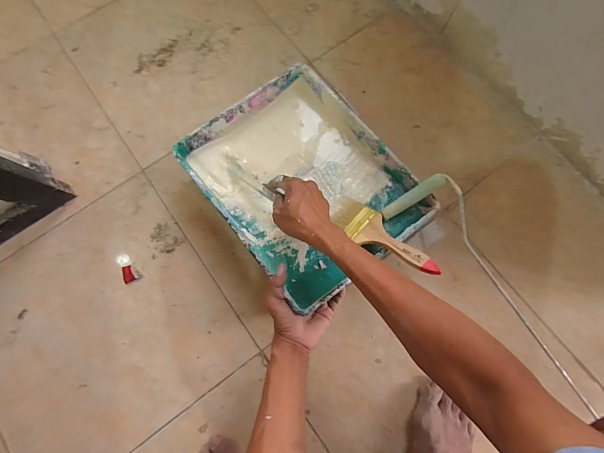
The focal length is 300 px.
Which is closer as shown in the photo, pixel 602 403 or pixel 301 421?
pixel 301 421

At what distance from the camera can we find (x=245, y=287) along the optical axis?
0.528 m

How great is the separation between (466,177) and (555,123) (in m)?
0.169

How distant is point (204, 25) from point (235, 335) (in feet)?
2.060

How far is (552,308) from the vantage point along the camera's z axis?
50.5 centimetres

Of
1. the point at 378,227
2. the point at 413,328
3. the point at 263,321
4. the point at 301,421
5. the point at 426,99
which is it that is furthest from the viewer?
the point at 426,99

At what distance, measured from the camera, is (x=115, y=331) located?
508 mm

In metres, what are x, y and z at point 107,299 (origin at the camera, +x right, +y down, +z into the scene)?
(-0.332, 0.125, 0.520)

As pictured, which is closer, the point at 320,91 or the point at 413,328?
the point at 413,328

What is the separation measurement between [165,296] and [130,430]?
8.13 inches

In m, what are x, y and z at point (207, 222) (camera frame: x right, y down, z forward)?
(-0.171, -0.007, 0.553)

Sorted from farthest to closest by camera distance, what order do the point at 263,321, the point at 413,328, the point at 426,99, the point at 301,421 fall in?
the point at 426,99 → the point at 263,321 → the point at 301,421 → the point at 413,328

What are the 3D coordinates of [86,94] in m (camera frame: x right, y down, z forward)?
(-0.432, -0.264, 0.610)

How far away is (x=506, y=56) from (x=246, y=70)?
1.573 feet

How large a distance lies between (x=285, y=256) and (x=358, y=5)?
0.555 m

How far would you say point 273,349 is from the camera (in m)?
0.407

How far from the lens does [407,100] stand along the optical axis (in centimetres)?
58.7

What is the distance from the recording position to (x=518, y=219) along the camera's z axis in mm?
529

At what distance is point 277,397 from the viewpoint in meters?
0.355

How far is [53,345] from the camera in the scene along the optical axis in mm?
504

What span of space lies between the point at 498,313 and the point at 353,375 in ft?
0.868

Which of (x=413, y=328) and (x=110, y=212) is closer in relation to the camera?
(x=413, y=328)

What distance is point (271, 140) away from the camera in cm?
55.0
